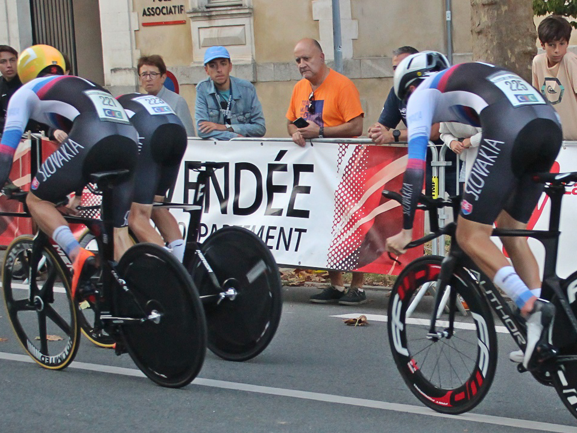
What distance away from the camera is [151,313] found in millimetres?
5752

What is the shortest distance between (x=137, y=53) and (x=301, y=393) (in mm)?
17826

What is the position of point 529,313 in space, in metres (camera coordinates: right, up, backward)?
(1.10, -0.44, -4.76)

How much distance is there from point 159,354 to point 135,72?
17460 millimetres

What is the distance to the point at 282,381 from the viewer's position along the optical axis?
6000mm

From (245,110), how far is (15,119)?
12.0 ft

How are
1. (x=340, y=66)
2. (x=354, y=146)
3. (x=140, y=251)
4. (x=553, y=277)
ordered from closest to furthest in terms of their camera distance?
(x=553, y=277), (x=140, y=251), (x=354, y=146), (x=340, y=66)

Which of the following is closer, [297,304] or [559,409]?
[559,409]

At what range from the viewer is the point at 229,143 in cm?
888

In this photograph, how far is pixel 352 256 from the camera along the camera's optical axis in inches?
325

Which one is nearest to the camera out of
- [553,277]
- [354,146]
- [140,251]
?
[553,277]

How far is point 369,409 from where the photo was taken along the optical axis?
17.6 ft

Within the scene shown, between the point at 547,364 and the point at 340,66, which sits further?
the point at 340,66

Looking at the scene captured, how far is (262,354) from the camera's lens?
264 inches

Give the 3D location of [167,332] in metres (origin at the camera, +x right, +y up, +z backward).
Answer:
(-0.66, -0.63, -5.72)

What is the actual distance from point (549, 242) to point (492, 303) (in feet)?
1.38

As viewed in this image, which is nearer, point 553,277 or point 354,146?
point 553,277

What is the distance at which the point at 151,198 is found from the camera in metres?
6.44

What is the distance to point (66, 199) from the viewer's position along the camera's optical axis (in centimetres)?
612

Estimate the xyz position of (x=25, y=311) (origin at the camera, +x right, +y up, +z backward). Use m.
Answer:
(-1.61, -0.58, -6.46)

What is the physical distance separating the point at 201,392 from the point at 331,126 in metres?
3.59

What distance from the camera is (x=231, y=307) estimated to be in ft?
21.0

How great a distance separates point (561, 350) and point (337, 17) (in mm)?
16467
